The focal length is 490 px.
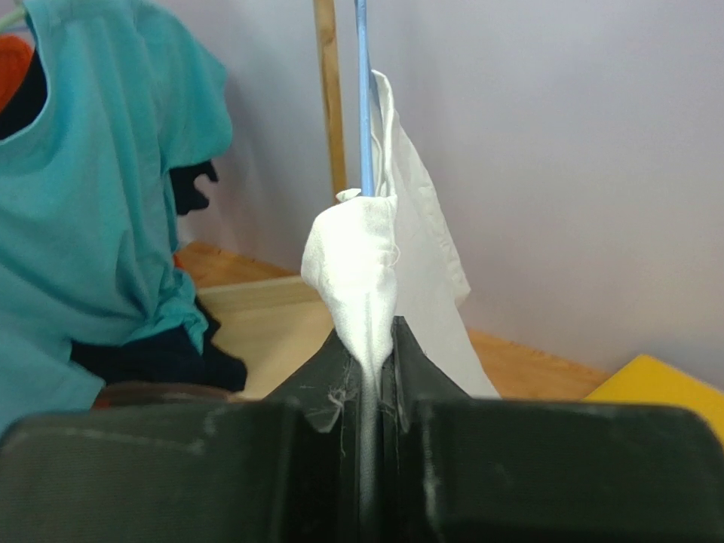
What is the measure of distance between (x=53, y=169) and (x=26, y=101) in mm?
78

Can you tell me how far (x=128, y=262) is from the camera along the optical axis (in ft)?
1.863

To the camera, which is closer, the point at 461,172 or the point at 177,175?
the point at 461,172

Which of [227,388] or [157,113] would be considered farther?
[227,388]

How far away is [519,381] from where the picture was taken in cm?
69.9

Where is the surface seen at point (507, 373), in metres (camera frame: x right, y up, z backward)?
(0.216, -0.151, -0.710)

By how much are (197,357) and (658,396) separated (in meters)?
0.586

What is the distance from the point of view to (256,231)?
0.898 m

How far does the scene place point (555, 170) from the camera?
567 mm

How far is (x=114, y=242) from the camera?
0.526 metres

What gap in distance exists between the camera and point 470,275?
72.0 centimetres

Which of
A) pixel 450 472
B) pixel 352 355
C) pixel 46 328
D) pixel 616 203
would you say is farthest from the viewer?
pixel 616 203

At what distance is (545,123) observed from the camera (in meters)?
0.541

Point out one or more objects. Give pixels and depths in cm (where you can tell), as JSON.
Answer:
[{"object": "hanger wire", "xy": [361, 90]}, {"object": "cloth", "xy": [361, 266], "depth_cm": 12.6}]

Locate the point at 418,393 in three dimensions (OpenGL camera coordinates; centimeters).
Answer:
(1.0, -2.1, -8.4)

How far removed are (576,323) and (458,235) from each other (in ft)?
0.687

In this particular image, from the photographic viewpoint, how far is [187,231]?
39.57 inches

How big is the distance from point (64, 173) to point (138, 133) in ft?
0.443
